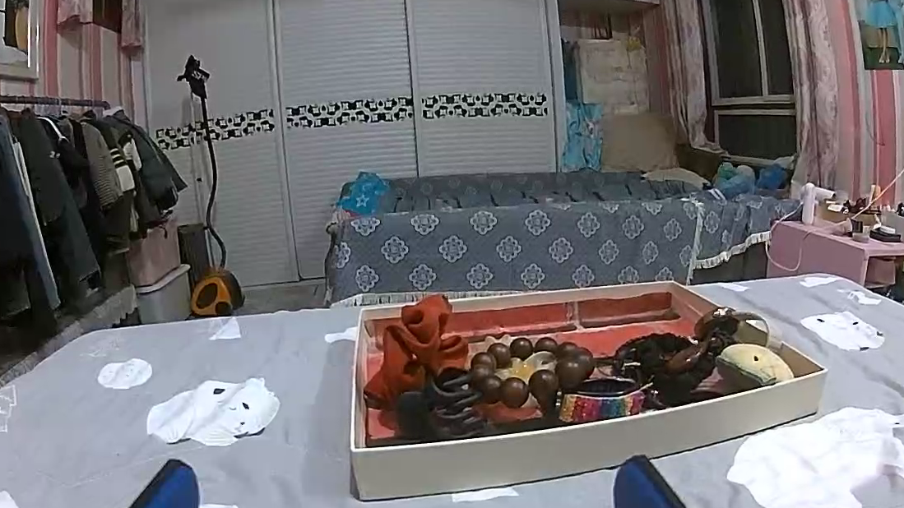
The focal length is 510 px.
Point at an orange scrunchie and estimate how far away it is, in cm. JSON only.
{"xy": [418, 345], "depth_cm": 32.2}
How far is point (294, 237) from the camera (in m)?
3.51
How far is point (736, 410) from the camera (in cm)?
26.2
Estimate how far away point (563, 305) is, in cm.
48.8
